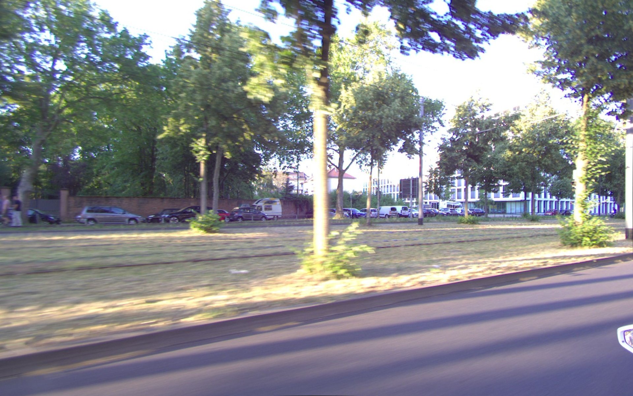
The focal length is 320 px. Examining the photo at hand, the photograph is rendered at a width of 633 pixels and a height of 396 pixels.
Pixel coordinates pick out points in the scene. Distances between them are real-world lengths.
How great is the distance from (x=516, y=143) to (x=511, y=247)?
2289 cm

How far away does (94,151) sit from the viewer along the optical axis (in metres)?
52.6

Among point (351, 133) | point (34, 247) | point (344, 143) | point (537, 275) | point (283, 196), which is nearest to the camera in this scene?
point (537, 275)

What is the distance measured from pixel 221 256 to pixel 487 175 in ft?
151

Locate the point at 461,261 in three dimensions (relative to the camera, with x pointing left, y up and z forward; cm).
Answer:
(-330, -136, 752)

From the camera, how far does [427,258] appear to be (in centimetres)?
839

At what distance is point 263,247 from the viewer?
10.0 meters

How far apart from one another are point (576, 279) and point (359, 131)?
14.5 meters

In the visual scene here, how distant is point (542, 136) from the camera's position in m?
31.0

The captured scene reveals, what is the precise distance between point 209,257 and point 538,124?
30.6 m

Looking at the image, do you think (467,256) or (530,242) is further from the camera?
(530,242)

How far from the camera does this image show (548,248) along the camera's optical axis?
9976 millimetres

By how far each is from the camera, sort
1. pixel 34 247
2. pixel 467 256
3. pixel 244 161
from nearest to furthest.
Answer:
pixel 467 256 < pixel 34 247 < pixel 244 161

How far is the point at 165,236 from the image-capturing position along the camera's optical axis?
1313cm

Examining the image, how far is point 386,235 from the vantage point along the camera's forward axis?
14279 millimetres

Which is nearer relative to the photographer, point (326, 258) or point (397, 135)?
point (326, 258)

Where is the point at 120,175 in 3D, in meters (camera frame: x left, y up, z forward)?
(24.59, 2.94, 40.26)

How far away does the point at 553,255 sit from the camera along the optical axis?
8.46m

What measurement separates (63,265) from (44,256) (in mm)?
1844

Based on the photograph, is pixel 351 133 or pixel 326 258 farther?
pixel 351 133

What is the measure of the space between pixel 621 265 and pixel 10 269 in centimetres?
1398

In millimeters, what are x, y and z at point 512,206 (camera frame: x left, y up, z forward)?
(-45155, -1353, 75564)

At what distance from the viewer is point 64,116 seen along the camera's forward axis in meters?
23.5
